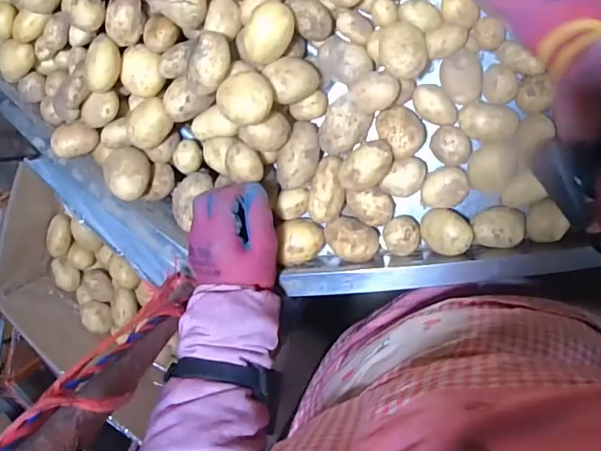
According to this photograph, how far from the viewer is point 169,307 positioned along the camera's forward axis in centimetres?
45.9

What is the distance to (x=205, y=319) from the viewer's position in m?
0.440

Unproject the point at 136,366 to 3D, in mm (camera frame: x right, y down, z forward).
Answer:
(-137, 112, 379)

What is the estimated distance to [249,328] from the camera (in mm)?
442

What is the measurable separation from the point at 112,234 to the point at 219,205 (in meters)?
0.177

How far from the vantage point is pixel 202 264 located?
475 mm

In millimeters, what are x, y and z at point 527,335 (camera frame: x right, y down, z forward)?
(178, 93, 372)

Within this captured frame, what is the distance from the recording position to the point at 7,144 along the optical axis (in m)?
0.887

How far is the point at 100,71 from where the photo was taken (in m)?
0.454

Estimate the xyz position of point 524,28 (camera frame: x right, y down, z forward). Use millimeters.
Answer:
(168, -153, 340)

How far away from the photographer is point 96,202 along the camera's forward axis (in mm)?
548

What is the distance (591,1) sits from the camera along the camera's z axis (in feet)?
1.035

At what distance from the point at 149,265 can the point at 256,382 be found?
0.194 m

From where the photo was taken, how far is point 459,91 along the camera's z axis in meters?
0.456
